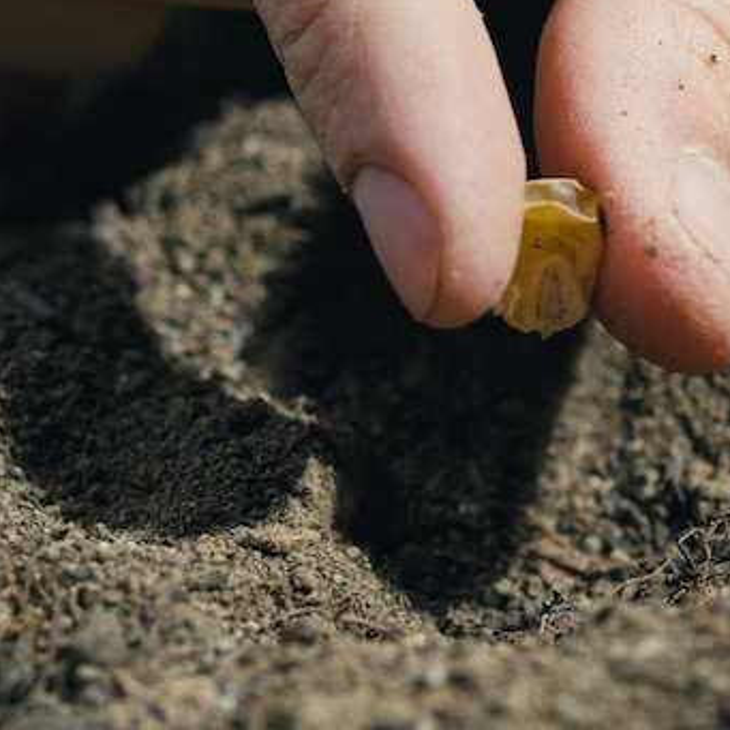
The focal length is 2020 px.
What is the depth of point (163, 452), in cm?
14.5
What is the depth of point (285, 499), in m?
0.141
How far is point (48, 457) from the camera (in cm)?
14.6
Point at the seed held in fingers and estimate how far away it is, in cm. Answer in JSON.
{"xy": [555, 257], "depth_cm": 13.5}
